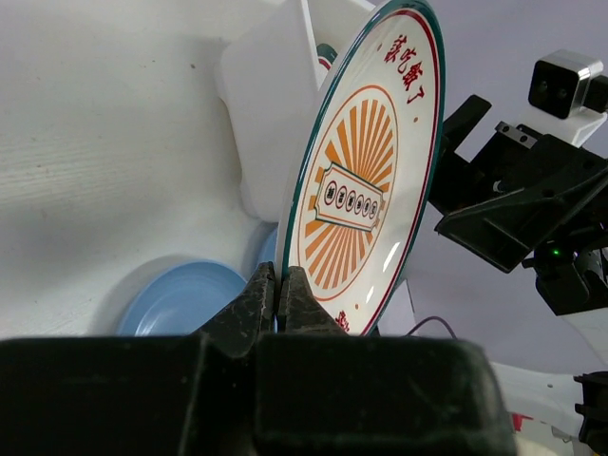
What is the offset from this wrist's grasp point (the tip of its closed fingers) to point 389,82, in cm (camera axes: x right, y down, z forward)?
(5.2, -9.2, 3.8)

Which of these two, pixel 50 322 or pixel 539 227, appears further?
pixel 50 322

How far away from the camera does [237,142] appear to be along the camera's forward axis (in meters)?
0.473

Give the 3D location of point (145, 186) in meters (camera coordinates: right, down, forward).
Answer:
(-0.159, -0.047, 0.390)

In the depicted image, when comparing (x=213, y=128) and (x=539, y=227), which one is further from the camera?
(x=213, y=128)

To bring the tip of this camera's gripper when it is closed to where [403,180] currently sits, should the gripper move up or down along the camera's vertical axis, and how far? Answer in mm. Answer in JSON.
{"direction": "up", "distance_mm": 51}

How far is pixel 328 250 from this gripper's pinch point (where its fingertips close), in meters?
0.054

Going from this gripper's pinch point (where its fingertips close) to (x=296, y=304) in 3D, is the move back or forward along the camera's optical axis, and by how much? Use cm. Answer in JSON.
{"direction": "back", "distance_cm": 4.9}

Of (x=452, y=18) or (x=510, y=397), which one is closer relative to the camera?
(x=510, y=397)

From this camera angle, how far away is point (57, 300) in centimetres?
31.4

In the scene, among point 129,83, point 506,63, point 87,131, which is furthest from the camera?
point 506,63

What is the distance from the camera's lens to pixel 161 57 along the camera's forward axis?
0.422m

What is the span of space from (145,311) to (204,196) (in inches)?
5.97

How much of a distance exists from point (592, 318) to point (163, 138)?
49.8cm

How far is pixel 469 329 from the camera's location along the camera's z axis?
2.799ft

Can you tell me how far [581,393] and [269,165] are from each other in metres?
0.512

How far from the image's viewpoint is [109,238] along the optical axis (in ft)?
1.165

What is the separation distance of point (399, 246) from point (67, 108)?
12.41 inches

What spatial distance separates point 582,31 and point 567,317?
19.27 inches

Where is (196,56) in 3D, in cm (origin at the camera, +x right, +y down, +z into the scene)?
(-12.6, -21.9, 46.2)

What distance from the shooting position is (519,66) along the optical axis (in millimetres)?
651

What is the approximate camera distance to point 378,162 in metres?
0.216

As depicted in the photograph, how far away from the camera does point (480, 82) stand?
0.690 m

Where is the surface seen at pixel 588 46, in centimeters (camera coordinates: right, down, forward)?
(47.1, -29.9, 59.7)

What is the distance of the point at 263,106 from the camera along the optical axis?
427 millimetres

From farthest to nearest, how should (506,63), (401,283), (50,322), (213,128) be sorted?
1. (401,283)
2. (506,63)
3. (213,128)
4. (50,322)

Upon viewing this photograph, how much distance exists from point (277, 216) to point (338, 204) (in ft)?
0.922
